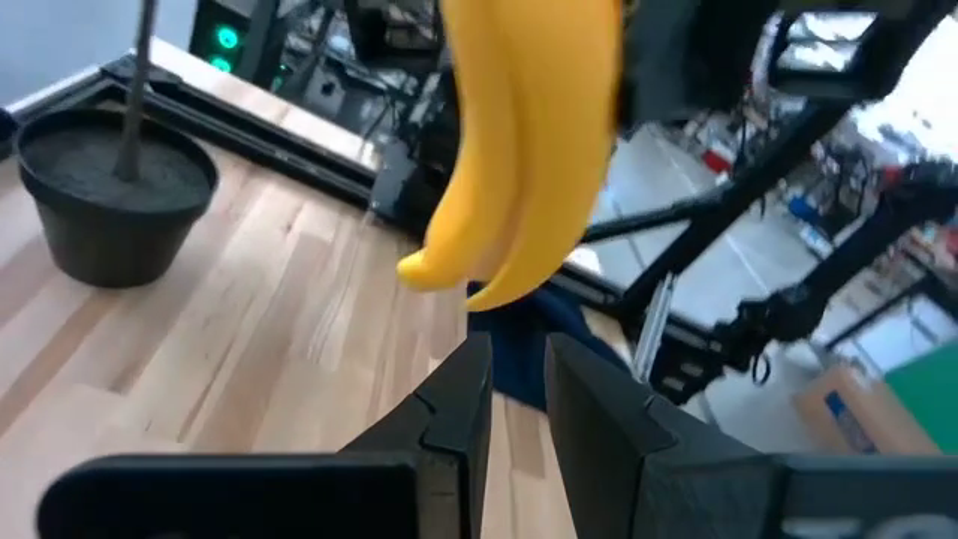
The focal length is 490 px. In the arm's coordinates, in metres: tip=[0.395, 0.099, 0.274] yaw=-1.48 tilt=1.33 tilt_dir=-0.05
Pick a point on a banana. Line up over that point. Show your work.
Banana: at (527, 132)
Where the gripper would land: below the image
Error right in the image: about -0.025 m
Error up in the image: about 0.009 m
Image right, in the arm's axes = (cos(yaw), sin(yaw)) = (cos(-1.48), sin(-1.48)) = (0.091, -0.996)
Image up, in the arm's axes = (-sin(yaw), cos(yaw)) = (0.996, 0.091)
Move = error right * image right + error up * image up = -0.025 * (0.091, -0.996) + 0.009 * (0.996, 0.091) = (0.007, 0.026) m
New position = tip + move = (0.395, 0.099) + (0.007, 0.026) = (0.402, 0.125) m
Length of the move = sqrt(0.007^2 + 0.026^2) = 0.027 m
Already lined up (within 0.02 m)? 0.027 >= 0.02, so no
